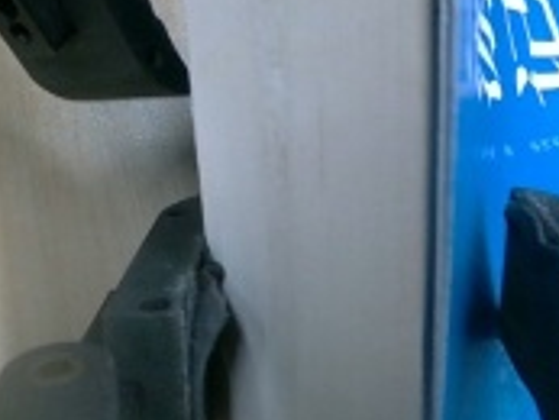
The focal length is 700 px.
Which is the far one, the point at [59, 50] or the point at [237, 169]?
the point at [59, 50]
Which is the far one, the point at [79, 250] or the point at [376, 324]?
the point at [79, 250]
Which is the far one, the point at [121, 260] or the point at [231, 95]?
the point at [121, 260]
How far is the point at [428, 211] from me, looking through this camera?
7.1 centimetres
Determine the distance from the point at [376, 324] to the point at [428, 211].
1.4 centimetres
